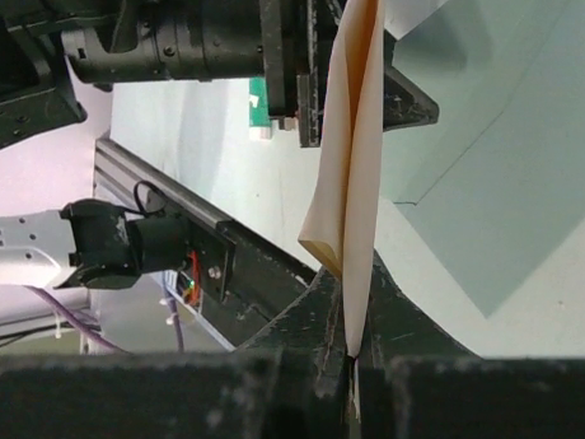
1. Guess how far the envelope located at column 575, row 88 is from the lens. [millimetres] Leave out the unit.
290
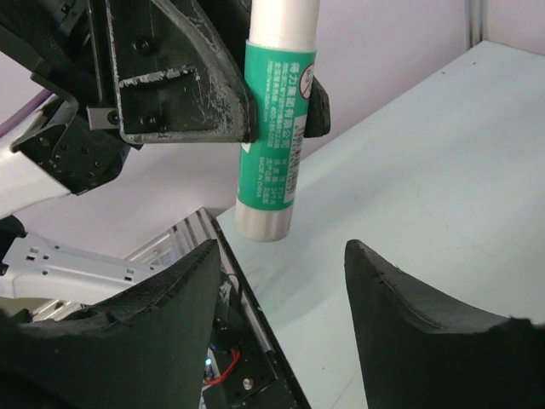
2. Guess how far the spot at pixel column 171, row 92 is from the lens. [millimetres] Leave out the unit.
131
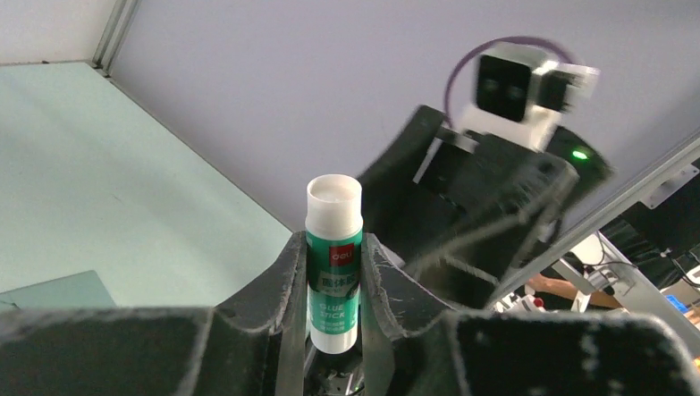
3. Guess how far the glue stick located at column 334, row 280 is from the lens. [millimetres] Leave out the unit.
144
